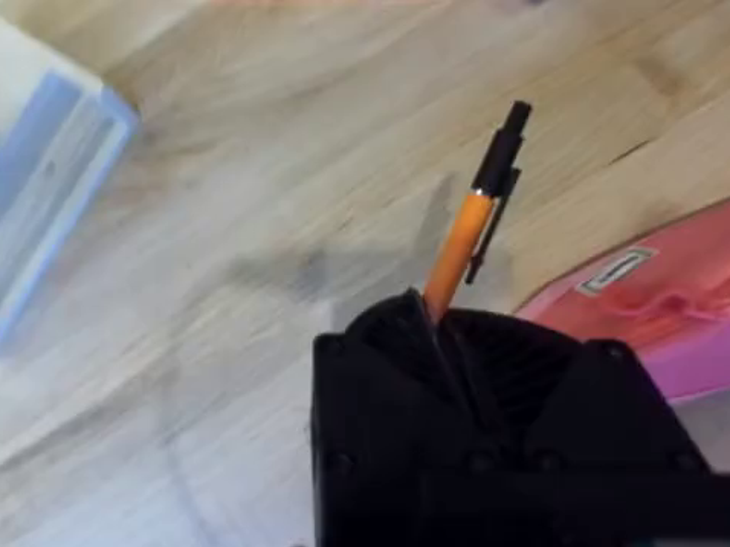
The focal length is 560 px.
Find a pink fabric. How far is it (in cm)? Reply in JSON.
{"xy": [710, 343], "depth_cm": 23.8}
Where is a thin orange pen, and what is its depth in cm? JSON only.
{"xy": [480, 214], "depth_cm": 19.0}
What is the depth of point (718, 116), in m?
0.332
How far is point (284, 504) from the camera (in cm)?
33.5
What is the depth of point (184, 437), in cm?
34.5
